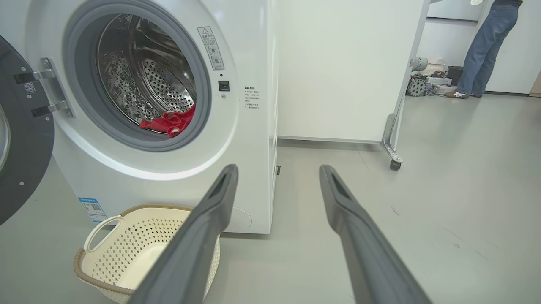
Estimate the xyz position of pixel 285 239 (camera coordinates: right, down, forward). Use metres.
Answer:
(0.047, 0.270, 0.626)

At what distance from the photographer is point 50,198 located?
76.5cm

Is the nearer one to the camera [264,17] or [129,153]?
[264,17]

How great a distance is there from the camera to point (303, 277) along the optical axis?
52.5cm

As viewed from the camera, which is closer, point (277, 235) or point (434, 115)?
point (277, 235)

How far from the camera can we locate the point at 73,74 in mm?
426

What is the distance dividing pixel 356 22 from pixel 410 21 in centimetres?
21.1

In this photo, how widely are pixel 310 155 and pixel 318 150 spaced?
0.249 ft

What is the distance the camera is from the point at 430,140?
1.24 m

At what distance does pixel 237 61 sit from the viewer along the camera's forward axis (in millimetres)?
381

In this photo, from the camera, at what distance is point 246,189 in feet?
1.73

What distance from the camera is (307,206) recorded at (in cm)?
75.3

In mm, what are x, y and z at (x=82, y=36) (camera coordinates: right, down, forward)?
(-374, -226, 395)

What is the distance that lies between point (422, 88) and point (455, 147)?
4.593ft

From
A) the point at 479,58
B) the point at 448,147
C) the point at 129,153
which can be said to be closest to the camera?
the point at 129,153

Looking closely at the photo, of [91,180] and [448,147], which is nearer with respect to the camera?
[91,180]

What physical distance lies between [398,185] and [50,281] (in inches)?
46.36

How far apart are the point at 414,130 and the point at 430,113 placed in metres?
0.49

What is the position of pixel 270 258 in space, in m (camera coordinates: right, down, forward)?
(0.002, 0.299, 0.570)

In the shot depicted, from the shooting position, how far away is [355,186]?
85.1cm

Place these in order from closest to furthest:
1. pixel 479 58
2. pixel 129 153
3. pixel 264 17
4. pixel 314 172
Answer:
pixel 264 17, pixel 129 153, pixel 314 172, pixel 479 58

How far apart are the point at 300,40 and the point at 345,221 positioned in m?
0.95

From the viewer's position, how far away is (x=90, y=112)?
46.5 cm
